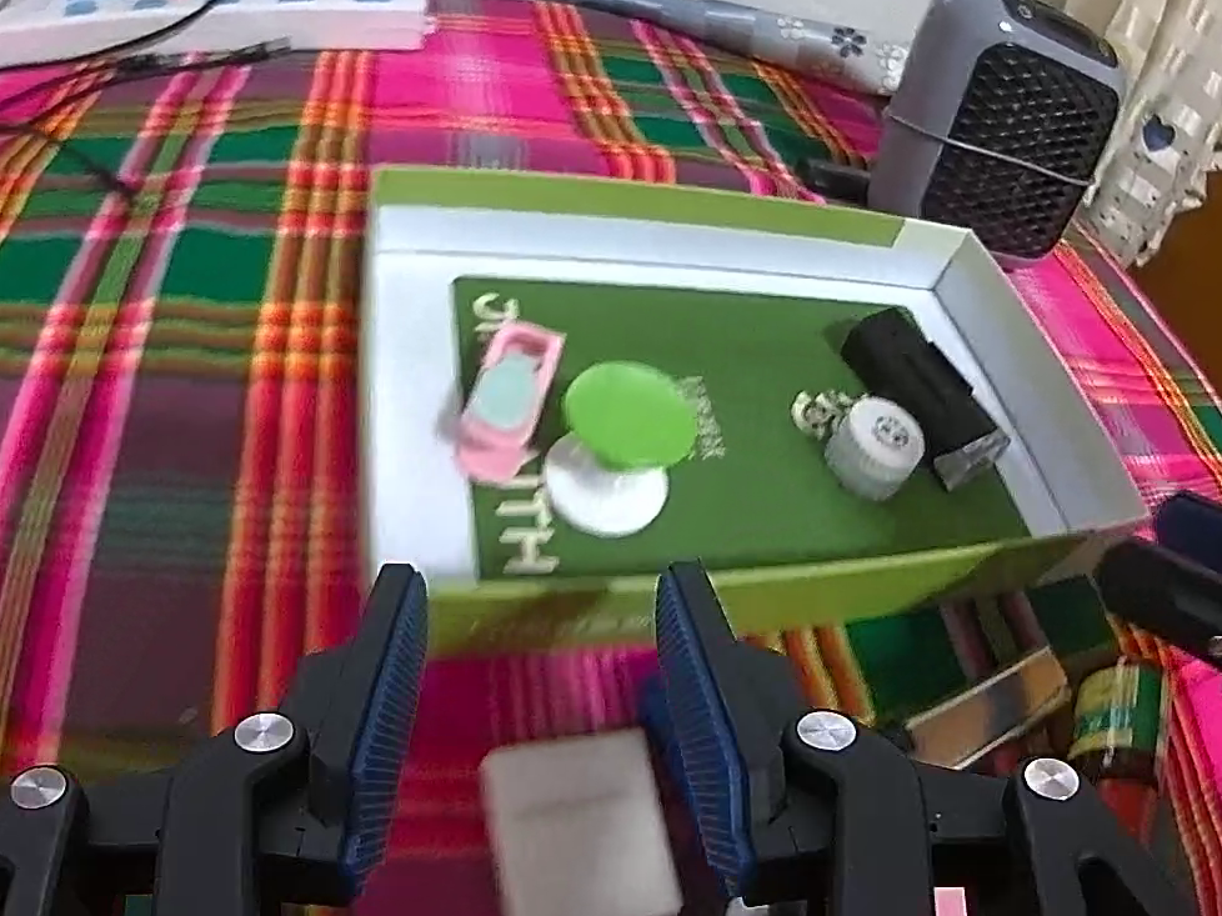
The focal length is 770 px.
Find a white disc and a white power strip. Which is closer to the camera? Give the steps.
White disc: at (607, 495), depth ≈ 19.9 cm
White power strip: at (213, 18), depth ≈ 34.1 cm
Compare the depths: 19.9 < 34.1
Closer: white disc
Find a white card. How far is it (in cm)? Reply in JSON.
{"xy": [581, 837], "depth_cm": 12.6}
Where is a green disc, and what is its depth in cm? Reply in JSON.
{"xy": [629, 411], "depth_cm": 18.5}
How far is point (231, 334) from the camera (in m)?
0.221
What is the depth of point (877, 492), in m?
0.214
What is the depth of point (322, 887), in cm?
6.5
